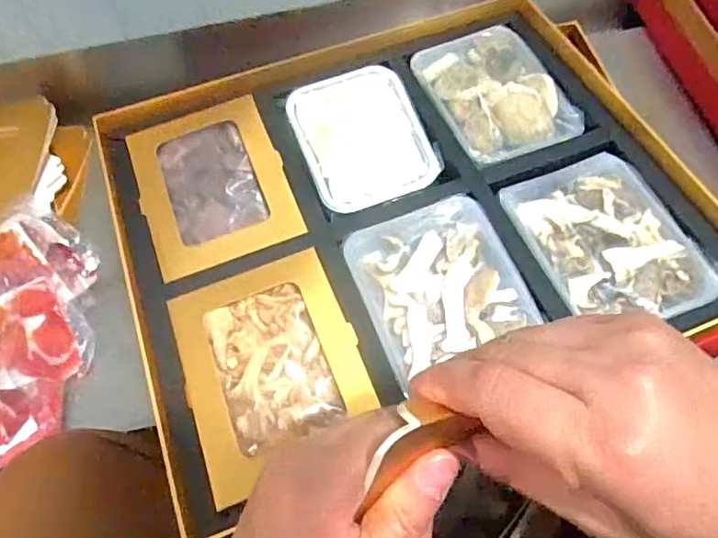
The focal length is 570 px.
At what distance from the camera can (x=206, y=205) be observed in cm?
51.9

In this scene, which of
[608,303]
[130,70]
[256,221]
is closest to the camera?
[608,303]

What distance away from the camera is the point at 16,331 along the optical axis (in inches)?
22.67

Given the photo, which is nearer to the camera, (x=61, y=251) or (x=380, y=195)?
(x=380, y=195)

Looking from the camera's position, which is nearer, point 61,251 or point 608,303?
point 608,303

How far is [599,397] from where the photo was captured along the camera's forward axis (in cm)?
18.1

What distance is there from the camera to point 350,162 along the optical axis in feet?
1.79

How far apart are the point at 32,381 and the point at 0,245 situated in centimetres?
15.1

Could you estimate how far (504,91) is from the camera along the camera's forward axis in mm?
554

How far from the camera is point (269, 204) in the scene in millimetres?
513

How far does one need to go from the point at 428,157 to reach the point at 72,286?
0.40 m

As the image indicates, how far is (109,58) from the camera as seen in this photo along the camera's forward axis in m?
0.81

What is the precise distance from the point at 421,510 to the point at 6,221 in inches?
22.42

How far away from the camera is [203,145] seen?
1.796ft

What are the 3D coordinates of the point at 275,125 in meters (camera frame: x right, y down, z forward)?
(-0.081, -0.140, 0.550)

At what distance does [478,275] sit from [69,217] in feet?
1.65

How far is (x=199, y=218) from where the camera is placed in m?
0.51

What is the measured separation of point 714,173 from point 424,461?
661 mm

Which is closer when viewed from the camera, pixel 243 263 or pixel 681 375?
pixel 681 375

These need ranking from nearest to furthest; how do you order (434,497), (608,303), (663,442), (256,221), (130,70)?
1. (663,442)
2. (434,497)
3. (608,303)
4. (256,221)
5. (130,70)

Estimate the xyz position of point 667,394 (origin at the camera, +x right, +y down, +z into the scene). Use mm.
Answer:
(98, 40, 180)

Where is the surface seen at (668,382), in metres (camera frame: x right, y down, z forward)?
(0.100, 0.037, 0.183)

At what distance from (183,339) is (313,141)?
0.23 metres
